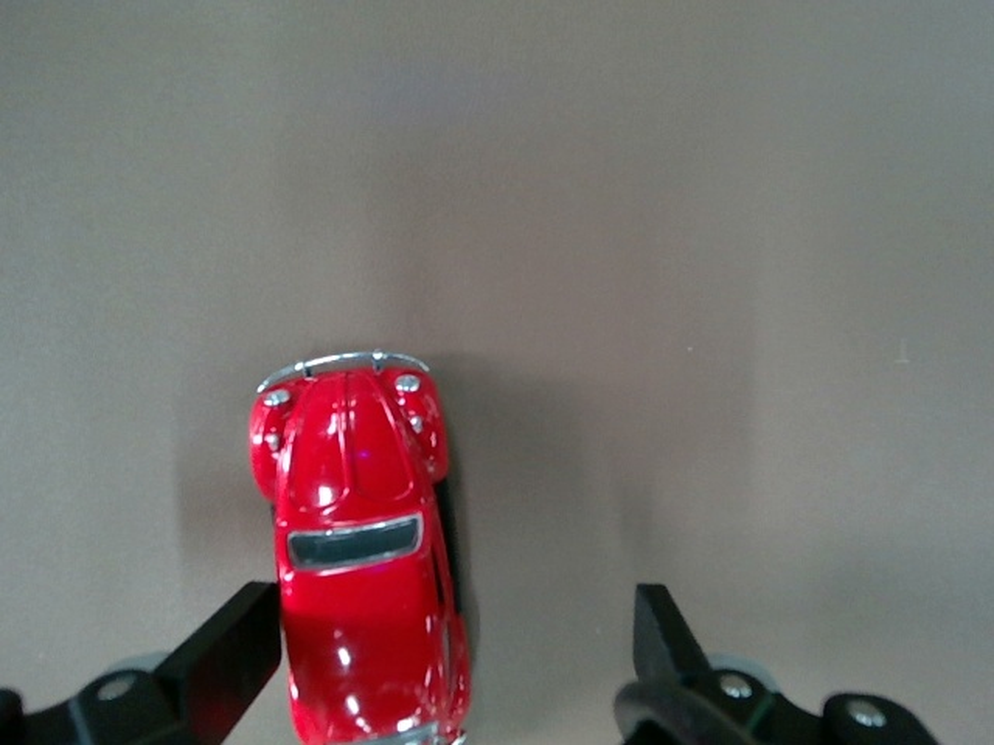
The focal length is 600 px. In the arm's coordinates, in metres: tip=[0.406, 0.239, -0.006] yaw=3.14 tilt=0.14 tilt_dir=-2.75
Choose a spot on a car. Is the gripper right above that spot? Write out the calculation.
Car: at (367, 553)
Going straight down, the gripper lands at: (461, 593)
Offset right in the image: about -0.022 m
Offset up in the image: about 0.023 m
Image right, in the arm's axes = (cos(yaw), sin(yaw)) = (cos(3.14), sin(3.14)) = (-1.000, 0.002)
Image up, in the arm's axes = (-sin(yaw), cos(yaw)) = (-0.002, -1.000)
Move = offset right * image right + offset up * image up = -0.022 * (-1.000, 0.002) + 0.023 * (-0.002, -1.000) = (0.022, -0.023) m
New position = tip + move = (0.406, 0.239) + (0.022, -0.023) = (0.428, 0.216) m
Distance to move = sqrt(0.022^2 + (-0.023)^2) = 0.032 m
Lined up (within 0.02 m)? 0.032 >= 0.02, so no
